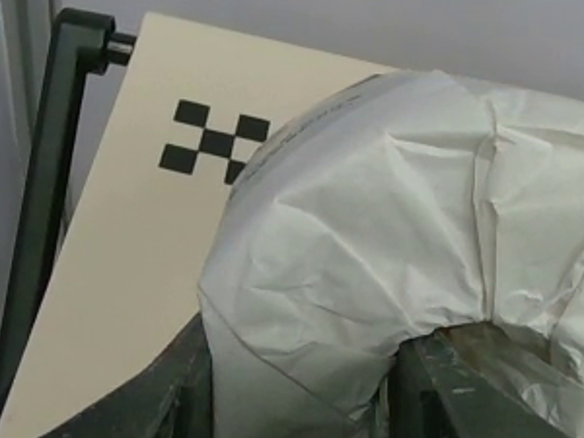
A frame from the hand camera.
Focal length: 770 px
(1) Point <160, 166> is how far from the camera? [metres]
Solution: Its depth is about 0.284 metres.
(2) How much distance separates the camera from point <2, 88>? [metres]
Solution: Maybe 0.567 metres.
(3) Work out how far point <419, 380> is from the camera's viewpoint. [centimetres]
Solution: Looks like 10.5 centimetres.
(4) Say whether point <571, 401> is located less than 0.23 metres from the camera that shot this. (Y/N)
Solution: Y
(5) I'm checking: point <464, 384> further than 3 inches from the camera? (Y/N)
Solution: Y
